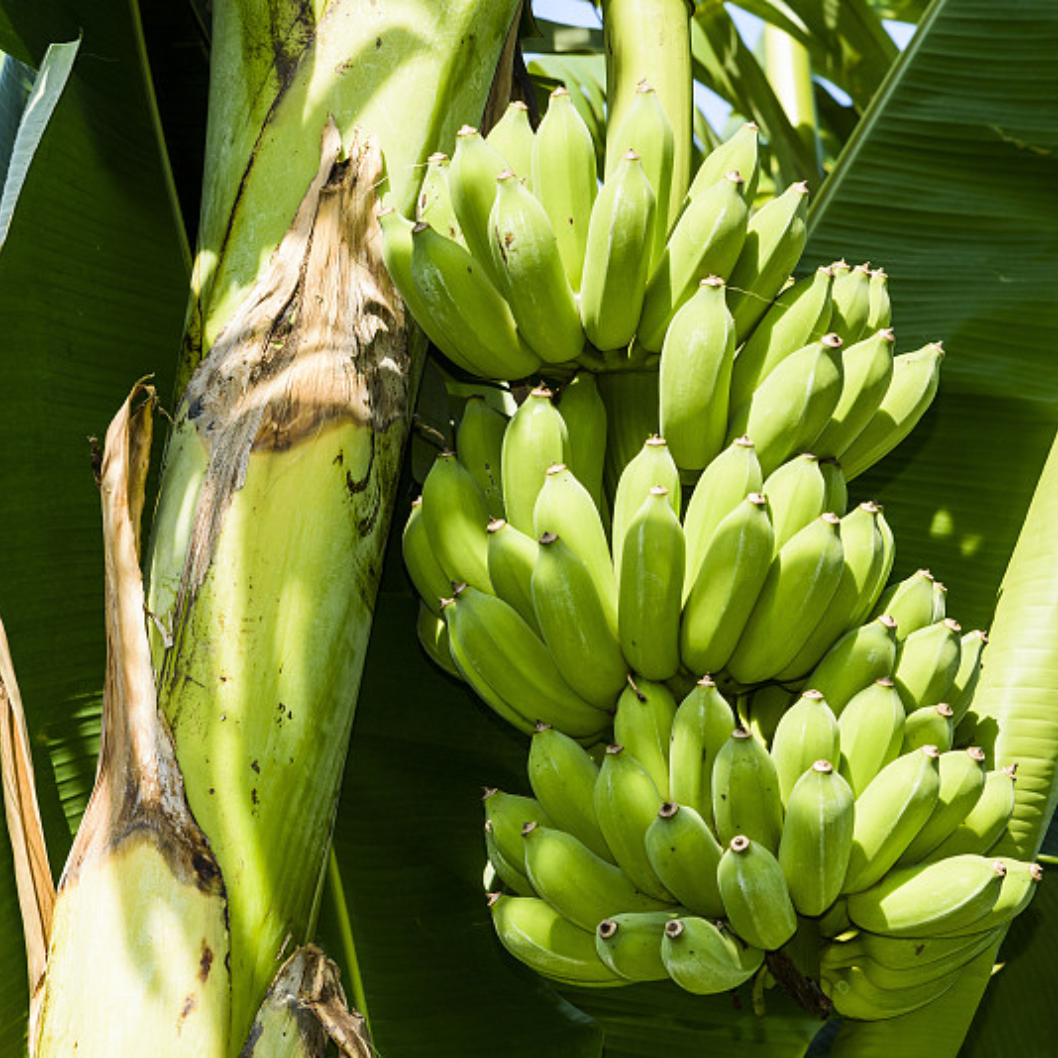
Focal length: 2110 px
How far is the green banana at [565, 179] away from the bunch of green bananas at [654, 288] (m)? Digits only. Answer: 0.08
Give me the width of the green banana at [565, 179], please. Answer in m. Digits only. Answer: 0.04
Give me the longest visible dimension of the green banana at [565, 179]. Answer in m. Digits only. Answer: 0.12
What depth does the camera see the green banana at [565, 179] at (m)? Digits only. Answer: 1.27
